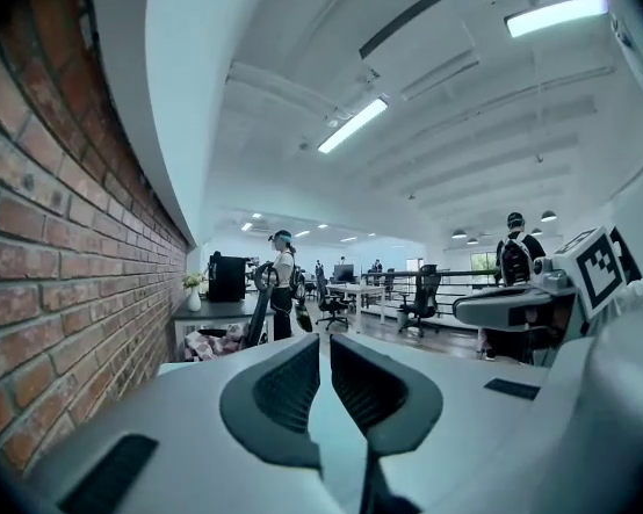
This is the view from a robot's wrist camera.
the point at x=399, y=183 camera range (metres) = 4.18
d_depth(the point at x=438, y=108, the point at x=187, y=145) (metres) = 1.15
camera proximity the point at x=194, y=338 vs the point at x=247, y=163 = point at x=194, y=338
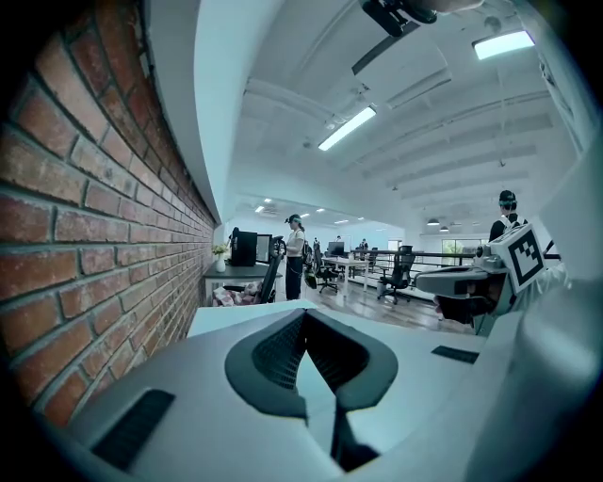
the point at x=255, y=113 camera range (metres) = 1.64
d_depth(the point at x=313, y=176, the point at x=202, y=143) (metres) = 3.02
camera proximity the point at x=231, y=139 vs the point at x=301, y=178 = point at x=231, y=139
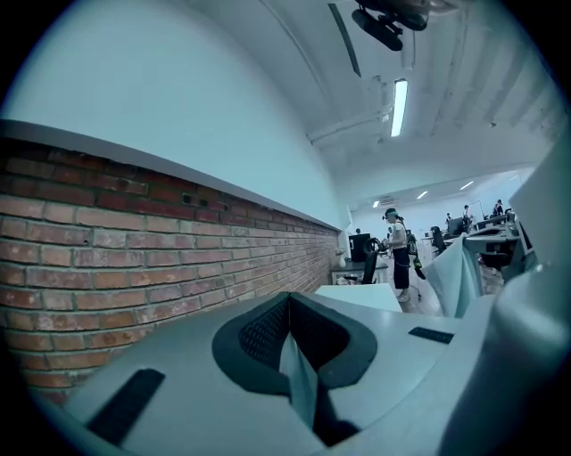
the point at x=271, y=134 camera range (metres) = 0.86
d_depth(the point at x=194, y=207, the point at x=181, y=266) (metres) = 0.08
camera proximity the point at x=251, y=163 vs the point at x=388, y=134 = point at x=251, y=163
